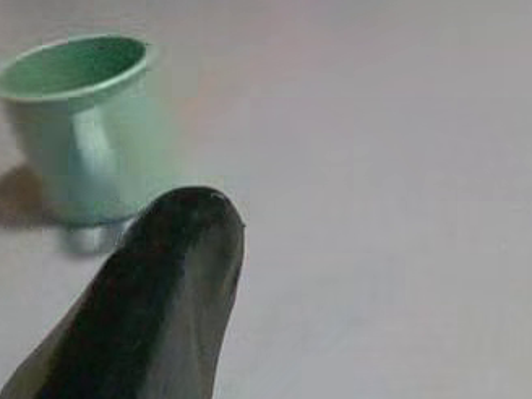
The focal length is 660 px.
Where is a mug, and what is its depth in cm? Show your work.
Location: (91, 130)
Endpoints: (19, 146), (163, 113)
Apparent span = sqrt((163 - 19)^2 + (146 - 113)^2) = 148 px
Actual span: about 6.9 cm
Distance = focal length * actual span / apparent span = 660 * 6.9 / 148 = 30.8 cm
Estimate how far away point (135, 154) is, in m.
0.330
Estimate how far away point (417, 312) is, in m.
0.260
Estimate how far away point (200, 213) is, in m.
0.091
